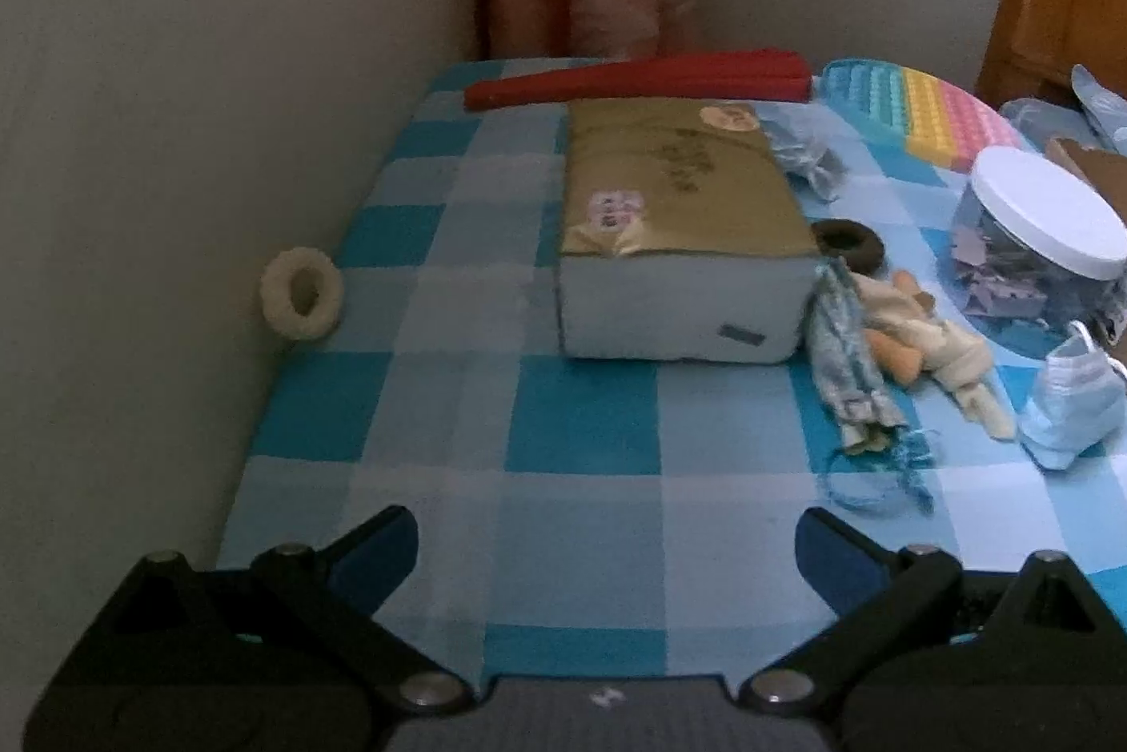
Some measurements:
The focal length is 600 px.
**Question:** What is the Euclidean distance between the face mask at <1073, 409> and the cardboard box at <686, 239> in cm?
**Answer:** 17.1 centimetres

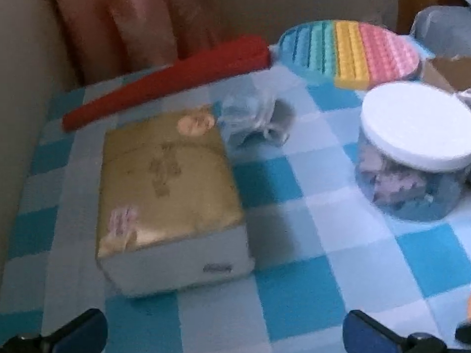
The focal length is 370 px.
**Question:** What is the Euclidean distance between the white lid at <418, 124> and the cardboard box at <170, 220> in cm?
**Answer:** 18.9 centimetres

